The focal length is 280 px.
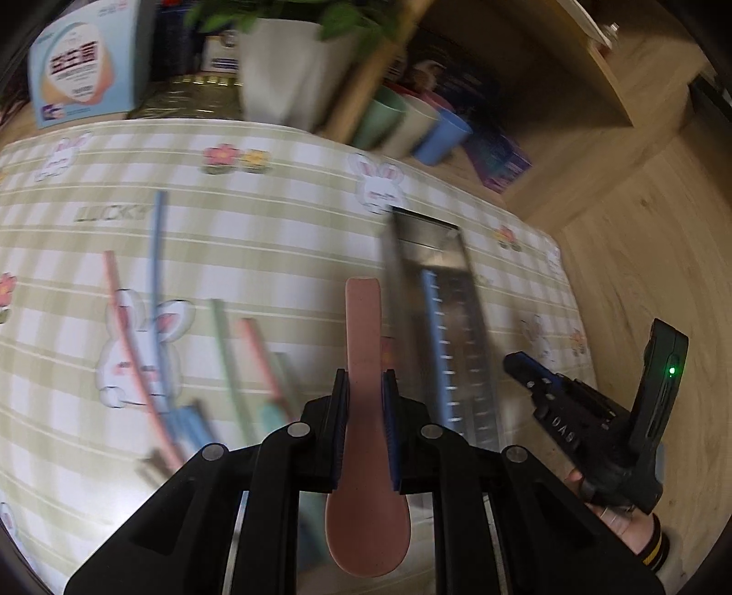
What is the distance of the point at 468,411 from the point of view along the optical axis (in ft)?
0.846

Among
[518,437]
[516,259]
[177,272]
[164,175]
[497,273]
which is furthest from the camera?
[516,259]

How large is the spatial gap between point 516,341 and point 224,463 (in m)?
0.366

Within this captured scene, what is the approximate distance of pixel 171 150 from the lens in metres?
0.235

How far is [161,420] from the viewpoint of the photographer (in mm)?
148

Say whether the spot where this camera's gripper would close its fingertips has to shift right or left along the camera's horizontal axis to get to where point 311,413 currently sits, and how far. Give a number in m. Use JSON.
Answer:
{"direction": "left", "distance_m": 0.017}

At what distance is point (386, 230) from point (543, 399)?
214 mm

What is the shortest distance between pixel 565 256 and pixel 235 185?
666mm

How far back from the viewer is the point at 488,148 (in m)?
0.522

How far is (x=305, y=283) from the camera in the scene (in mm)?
243

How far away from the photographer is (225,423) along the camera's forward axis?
0.556 ft

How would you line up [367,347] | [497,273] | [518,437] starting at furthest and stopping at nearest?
[497,273], [518,437], [367,347]

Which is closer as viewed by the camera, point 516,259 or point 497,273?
point 497,273

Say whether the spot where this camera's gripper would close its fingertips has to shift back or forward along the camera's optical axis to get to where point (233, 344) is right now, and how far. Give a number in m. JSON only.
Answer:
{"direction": "forward", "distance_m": 0.065}

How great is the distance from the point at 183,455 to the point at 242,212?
0.218m

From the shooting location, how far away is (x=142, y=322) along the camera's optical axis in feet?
0.549

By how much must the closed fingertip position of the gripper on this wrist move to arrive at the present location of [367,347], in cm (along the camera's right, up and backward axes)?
(0.2, 1.4, -0.5)

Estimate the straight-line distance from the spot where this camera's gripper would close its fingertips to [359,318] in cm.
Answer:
3.0

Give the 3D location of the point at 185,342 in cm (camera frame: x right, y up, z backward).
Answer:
(-13.3, -2.8, -17.9)

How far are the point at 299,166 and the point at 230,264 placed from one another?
0.154m

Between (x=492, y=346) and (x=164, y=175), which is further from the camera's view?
(x=492, y=346)

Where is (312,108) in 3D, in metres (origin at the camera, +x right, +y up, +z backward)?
(-0.069, 0.264, -0.308)

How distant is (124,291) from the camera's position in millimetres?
167

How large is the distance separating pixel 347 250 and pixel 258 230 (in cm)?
9.0

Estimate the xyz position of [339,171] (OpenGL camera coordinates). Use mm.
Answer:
(-30, 162, -317)

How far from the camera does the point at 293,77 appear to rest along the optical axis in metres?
0.246

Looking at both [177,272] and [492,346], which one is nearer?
[177,272]
